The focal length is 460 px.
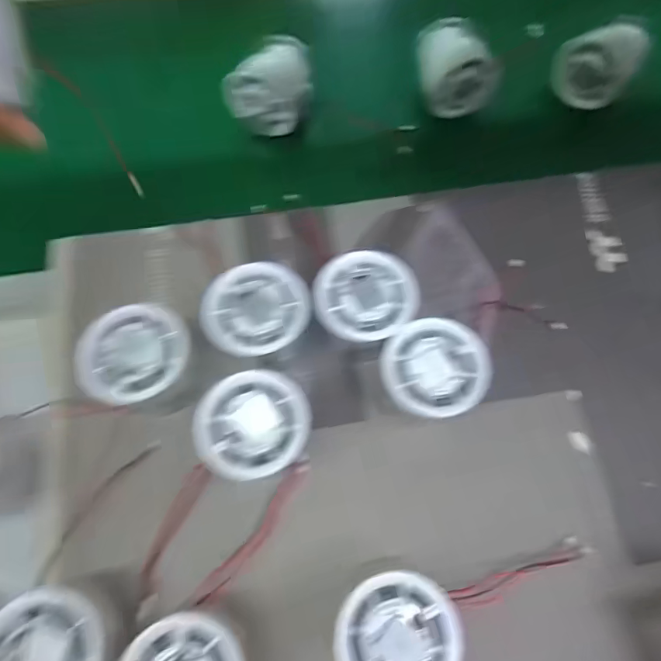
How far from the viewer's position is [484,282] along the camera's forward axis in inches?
13.40

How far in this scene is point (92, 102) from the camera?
1.178 ft

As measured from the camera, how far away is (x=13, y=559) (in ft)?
0.858

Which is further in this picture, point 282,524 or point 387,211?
point 387,211

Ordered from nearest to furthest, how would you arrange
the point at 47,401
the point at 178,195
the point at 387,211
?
the point at 47,401, the point at 387,211, the point at 178,195

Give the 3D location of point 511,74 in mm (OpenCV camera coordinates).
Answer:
(226, -319, 584)

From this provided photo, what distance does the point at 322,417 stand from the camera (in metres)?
0.304

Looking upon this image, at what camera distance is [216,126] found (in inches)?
16.00

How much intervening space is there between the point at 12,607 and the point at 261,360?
0.179m

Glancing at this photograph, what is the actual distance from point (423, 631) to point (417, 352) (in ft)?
0.459

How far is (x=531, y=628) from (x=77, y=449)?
0.334m

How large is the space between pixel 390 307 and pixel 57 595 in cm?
22.7

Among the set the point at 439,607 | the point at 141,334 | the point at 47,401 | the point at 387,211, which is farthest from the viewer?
the point at 387,211

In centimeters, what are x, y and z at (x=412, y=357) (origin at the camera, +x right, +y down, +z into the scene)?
(4.7, 1.6, 26.9)

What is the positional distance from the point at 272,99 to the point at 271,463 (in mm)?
289

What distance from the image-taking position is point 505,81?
1.945 ft

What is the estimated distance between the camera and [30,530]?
27.1 cm

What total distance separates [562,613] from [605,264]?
25.0 cm

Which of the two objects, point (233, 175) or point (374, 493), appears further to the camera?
point (233, 175)

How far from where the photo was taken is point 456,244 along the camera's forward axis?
0.353 metres

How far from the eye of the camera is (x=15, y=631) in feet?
0.717

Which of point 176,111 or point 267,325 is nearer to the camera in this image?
point 267,325

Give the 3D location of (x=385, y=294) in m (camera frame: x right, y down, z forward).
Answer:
(0.034, -0.022, 0.281)
